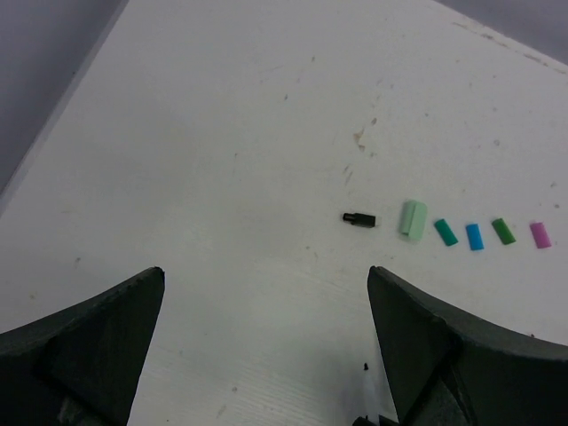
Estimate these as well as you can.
[request] Tell me the distance between the camera and the pale green cap at (x=414, y=220).
A. 19.7 cm
B. 37.7 cm
[reply] B
[request] Please tell me whether the surface at (x=106, y=359) or the black cap at (x=359, y=218) is farther from the camera.
A. the surface at (x=106, y=359)
B. the black cap at (x=359, y=218)
[reply] B
[request] Would you say the surface at (x=256, y=33) sits under 30 cm away from the camera?
A. Yes
B. No
[reply] B
[request] What's the length of the vector from the black cap at (x=359, y=218) to the pale green cap at (x=414, y=220)?
A. 6.1 cm
B. 3.2 cm
[reply] A
[request] Judging from the image, how far is the surface at (x=210, y=317) from the surface at (x=106, y=359)?
A. 6.4 cm
B. 12.6 cm
C. 24.8 cm
D. 48.7 cm
[reply] C
